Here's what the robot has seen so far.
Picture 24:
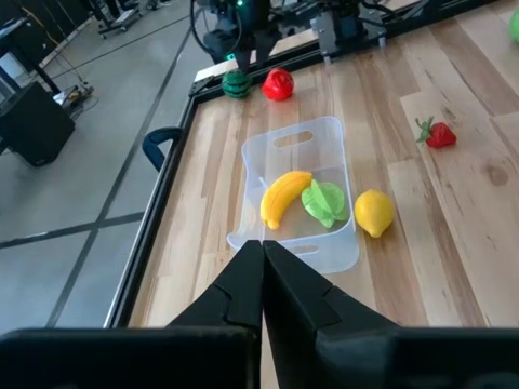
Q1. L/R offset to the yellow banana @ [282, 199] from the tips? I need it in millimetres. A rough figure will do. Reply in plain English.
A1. Seen from the wrist camera, the yellow banana @ [282, 199] is offset from the fingertips by 50 mm right.

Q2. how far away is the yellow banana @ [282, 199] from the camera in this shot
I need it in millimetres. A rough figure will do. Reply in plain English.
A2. The distance from the camera to the yellow banana @ [282, 199] comes out to 464 mm.

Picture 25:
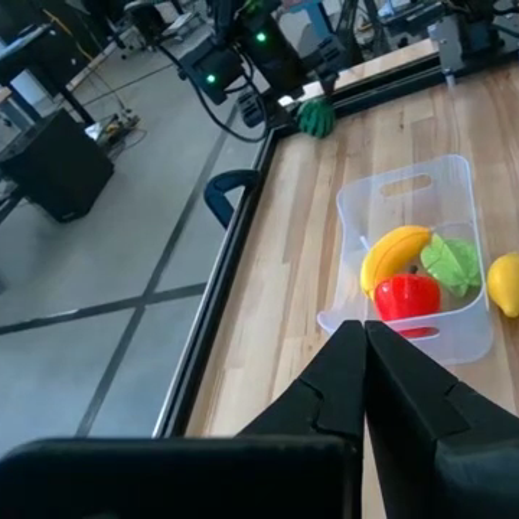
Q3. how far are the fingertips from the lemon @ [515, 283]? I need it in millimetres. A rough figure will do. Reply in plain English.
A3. The gap from the gripper tips to the lemon @ [515, 283] is around 319 mm.

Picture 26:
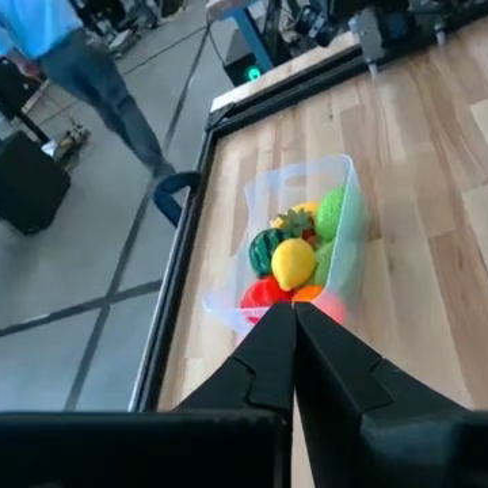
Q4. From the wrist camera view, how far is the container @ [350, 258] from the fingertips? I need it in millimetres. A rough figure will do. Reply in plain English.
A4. Right now, the container @ [350, 258] is 329 mm from the gripper tips.

